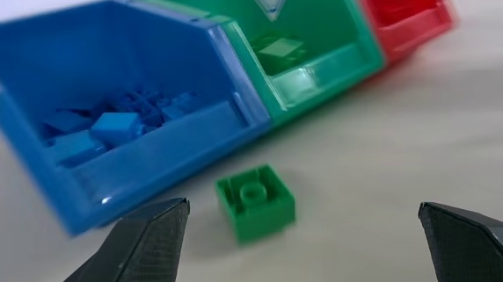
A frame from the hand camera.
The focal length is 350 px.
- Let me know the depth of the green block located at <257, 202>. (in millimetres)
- ~175 mm.
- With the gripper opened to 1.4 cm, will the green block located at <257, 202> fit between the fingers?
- Nope.
